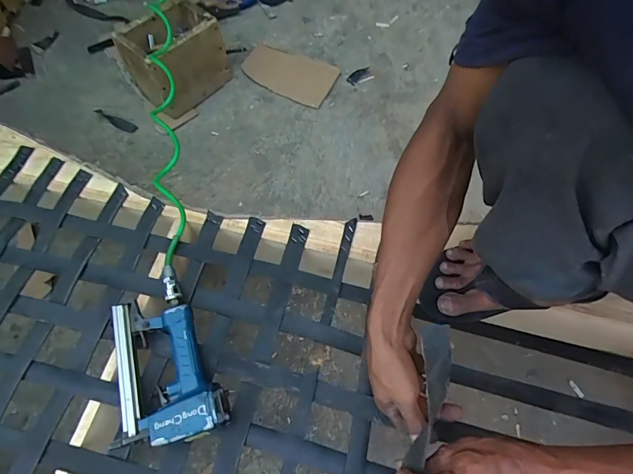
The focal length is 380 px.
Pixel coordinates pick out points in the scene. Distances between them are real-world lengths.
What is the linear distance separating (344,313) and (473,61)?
499 mm

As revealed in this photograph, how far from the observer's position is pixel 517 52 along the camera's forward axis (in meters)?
0.236

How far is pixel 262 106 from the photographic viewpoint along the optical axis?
954 millimetres

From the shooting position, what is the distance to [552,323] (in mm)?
646

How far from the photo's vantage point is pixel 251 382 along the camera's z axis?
0.516 m

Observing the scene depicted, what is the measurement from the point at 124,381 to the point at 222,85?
2.443 ft

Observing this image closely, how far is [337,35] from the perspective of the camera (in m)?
1.069

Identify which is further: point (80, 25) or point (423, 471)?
point (80, 25)

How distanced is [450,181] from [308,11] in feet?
3.111

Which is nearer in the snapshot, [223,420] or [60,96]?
[223,420]

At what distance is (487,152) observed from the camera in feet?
0.860

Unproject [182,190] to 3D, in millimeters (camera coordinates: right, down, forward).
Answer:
(-295, -101, 840)

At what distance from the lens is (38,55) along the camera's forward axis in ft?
3.393

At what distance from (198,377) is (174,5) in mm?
801

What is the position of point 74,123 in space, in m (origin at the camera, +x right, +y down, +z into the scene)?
(-0.614, -0.289, 0.968)

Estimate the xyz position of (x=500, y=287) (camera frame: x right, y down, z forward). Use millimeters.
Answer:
(254, 69, 527)

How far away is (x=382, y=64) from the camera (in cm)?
101.5

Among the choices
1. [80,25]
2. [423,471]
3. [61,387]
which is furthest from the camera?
[80,25]

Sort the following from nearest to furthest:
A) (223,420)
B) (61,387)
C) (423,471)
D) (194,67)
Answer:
(423,471)
(223,420)
(61,387)
(194,67)

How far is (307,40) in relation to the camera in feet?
3.470

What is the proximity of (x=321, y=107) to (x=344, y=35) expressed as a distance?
294mm

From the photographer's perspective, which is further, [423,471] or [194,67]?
[194,67]

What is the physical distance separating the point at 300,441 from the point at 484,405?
341 mm
